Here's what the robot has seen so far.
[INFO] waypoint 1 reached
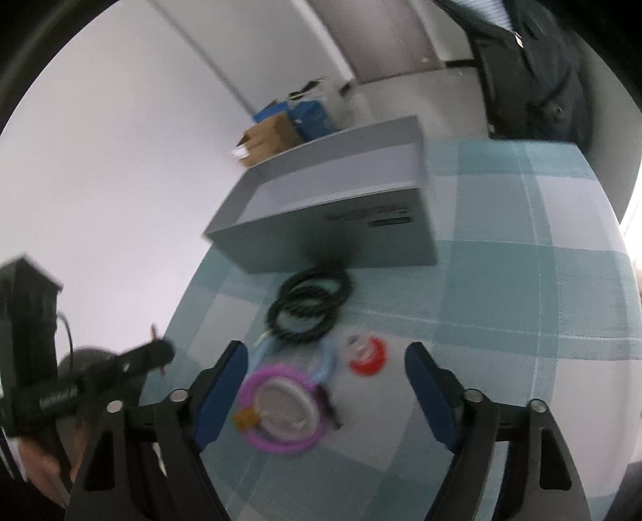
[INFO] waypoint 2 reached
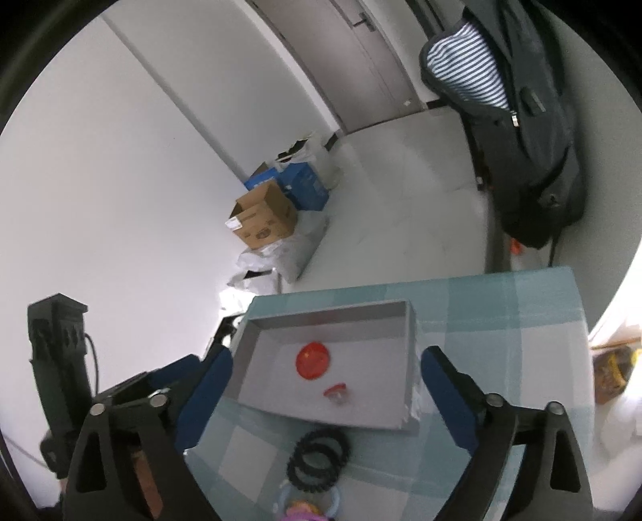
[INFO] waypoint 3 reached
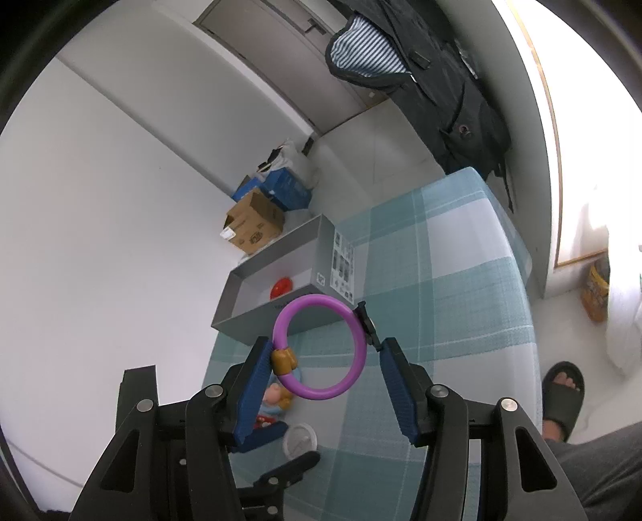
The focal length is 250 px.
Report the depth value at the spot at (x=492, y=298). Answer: 15.2 cm
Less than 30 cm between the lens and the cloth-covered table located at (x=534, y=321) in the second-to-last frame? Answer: Yes
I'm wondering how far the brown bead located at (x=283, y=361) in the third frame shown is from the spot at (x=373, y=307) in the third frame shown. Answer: 13.4 cm
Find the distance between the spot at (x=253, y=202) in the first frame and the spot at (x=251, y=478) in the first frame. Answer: 25.3 cm
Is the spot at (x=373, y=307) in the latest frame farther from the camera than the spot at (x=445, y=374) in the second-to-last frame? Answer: Yes
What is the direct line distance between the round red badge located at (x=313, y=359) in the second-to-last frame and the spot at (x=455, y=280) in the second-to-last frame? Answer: 17.3 cm
